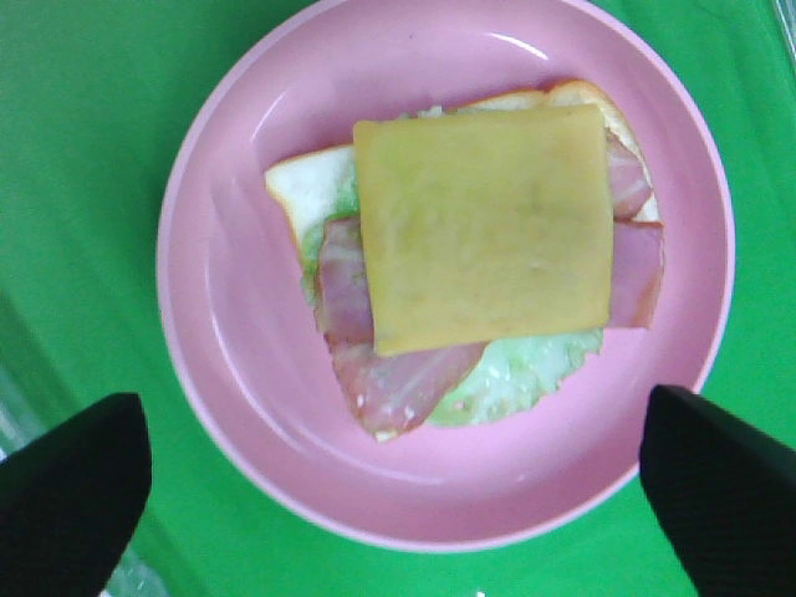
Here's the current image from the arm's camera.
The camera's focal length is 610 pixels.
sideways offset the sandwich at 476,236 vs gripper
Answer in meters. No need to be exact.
0.03 m to the right

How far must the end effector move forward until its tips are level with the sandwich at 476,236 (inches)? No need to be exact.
roughly 4 in

